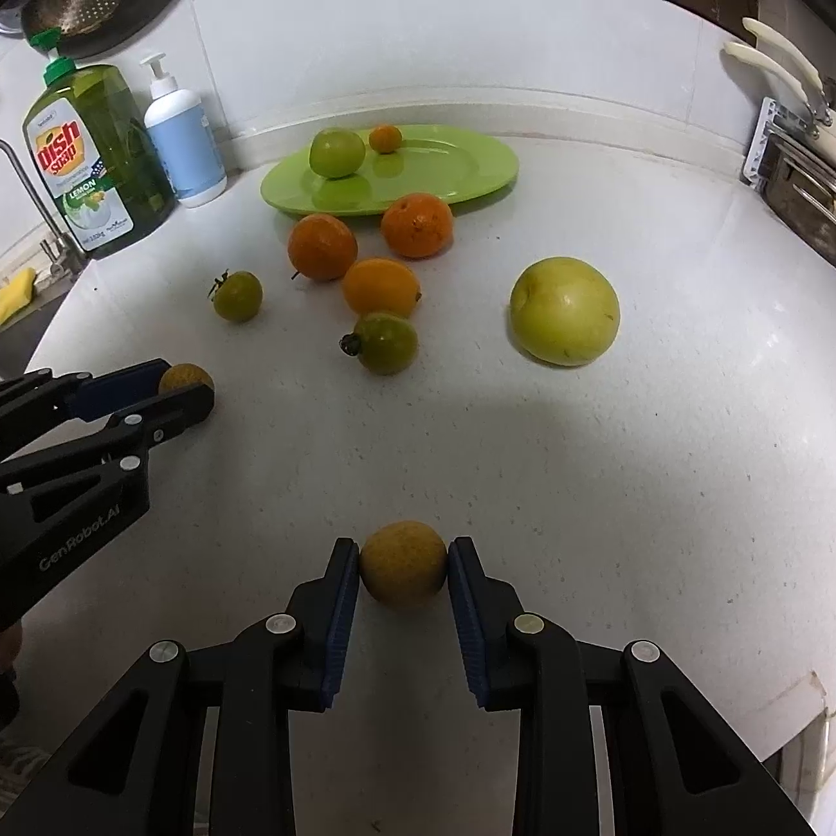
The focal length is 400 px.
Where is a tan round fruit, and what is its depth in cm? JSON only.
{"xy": [402, 564], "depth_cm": 11.2}
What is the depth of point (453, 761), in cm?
10.1
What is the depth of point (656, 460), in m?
0.147
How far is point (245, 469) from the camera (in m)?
0.163
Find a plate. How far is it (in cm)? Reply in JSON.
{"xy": [452, 164], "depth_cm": 28.7}
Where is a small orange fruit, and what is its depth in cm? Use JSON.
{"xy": [420, 222], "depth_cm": 19.7}
